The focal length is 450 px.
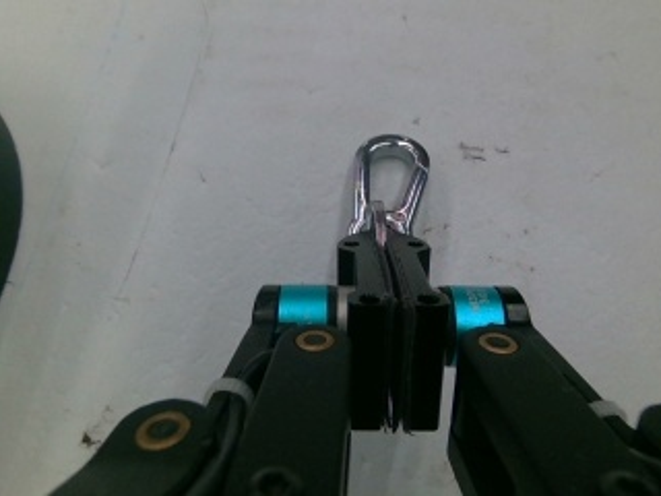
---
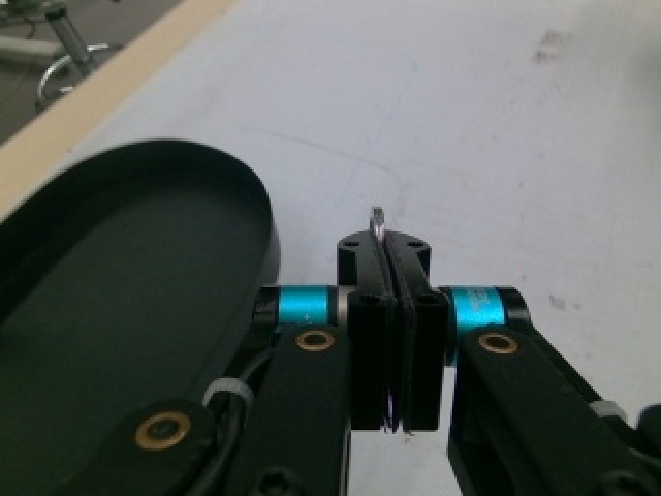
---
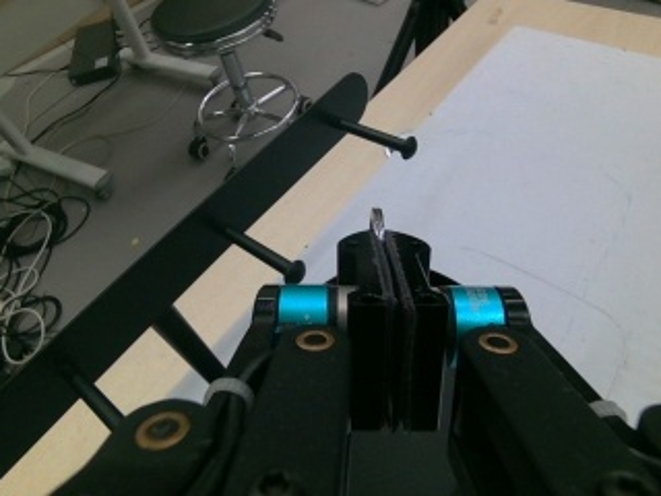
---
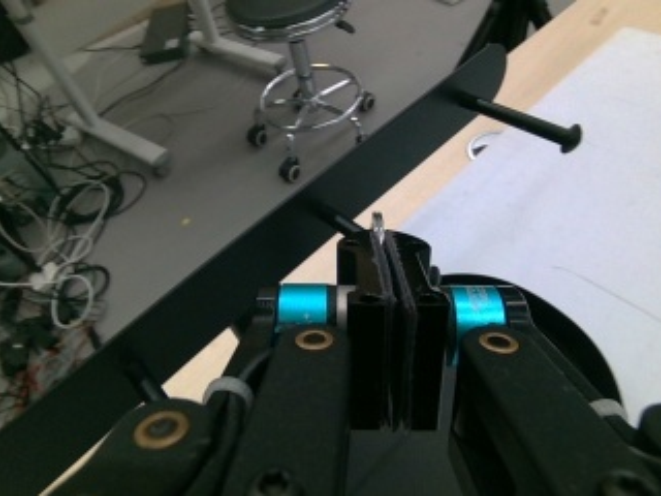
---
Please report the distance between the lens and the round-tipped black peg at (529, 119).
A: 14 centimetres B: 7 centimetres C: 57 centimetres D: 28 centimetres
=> A: 14 centimetres
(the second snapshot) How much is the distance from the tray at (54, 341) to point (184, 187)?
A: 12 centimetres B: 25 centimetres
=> A: 12 centimetres
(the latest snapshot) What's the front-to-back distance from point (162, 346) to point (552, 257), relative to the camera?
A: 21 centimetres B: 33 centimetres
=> A: 21 centimetres
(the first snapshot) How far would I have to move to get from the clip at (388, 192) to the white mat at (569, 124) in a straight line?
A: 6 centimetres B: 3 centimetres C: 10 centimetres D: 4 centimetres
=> A: 6 centimetres
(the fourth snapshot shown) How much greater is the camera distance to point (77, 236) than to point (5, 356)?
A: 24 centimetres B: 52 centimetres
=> A: 24 centimetres
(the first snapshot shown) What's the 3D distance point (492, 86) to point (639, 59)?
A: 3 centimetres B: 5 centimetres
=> B: 5 centimetres
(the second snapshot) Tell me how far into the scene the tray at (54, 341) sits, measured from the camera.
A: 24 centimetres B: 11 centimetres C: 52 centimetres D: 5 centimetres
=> A: 24 centimetres
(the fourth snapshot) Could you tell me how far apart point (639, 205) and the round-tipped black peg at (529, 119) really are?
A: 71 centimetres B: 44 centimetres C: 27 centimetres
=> C: 27 centimetres
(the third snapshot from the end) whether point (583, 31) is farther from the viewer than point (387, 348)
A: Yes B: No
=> A: Yes
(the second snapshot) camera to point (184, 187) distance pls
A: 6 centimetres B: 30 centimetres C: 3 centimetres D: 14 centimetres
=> B: 30 centimetres
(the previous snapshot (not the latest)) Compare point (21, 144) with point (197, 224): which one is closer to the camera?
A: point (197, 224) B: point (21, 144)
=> A: point (197, 224)
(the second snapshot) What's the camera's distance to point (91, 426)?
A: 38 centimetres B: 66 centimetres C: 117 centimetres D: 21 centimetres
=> D: 21 centimetres
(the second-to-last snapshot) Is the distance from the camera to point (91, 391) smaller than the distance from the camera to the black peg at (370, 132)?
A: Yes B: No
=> A: Yes
